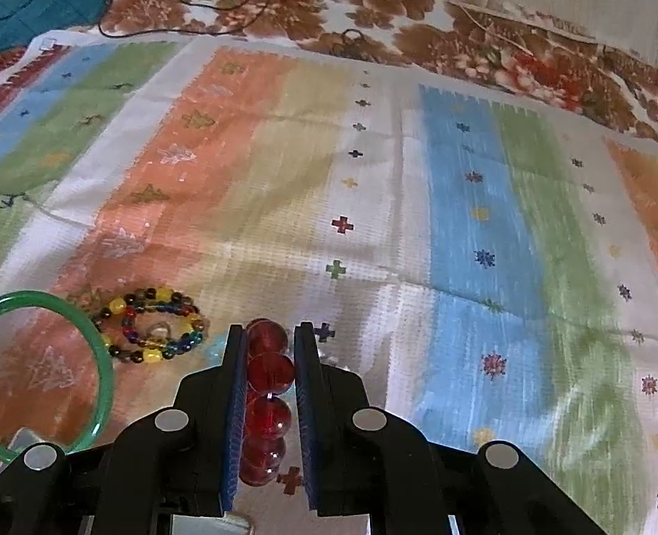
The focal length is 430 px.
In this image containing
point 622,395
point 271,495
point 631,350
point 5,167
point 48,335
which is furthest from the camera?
point 5,167

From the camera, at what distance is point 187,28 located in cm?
64.6

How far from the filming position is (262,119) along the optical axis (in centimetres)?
48.5

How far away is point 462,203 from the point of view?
0.434 metres

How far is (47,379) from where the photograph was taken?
0.843 feet

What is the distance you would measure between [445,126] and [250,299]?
363 millimetres

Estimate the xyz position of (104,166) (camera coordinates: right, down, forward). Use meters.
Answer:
(-0.239, -0.107, 0.402)

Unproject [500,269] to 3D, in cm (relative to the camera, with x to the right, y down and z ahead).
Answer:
(16.3, 0.4, 38.5)

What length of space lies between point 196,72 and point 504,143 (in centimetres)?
44.0

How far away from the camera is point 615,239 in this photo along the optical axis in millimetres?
444

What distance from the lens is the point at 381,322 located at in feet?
1.078

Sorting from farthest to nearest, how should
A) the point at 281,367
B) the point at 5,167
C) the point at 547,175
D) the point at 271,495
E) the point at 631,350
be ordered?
the point at 547,175 > the point at 5,167 > the point at 631,350 > the point at 271,495 > the point at 281,367

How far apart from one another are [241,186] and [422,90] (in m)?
0.342

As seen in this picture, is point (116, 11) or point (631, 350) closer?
point (631, 350)

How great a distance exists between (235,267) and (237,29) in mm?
522

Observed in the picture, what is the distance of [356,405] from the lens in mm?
89

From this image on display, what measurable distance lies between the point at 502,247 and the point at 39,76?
70.9 cm

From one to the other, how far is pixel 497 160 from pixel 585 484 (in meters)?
0.387

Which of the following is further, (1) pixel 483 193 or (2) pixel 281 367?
(1) pixel 483 193

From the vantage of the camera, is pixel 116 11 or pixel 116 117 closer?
pixel 116 117

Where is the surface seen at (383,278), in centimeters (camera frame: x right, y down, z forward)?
(4.5, 0.9, 35.1)

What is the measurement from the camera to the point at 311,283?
34.6 cm

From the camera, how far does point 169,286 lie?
0.330 metres
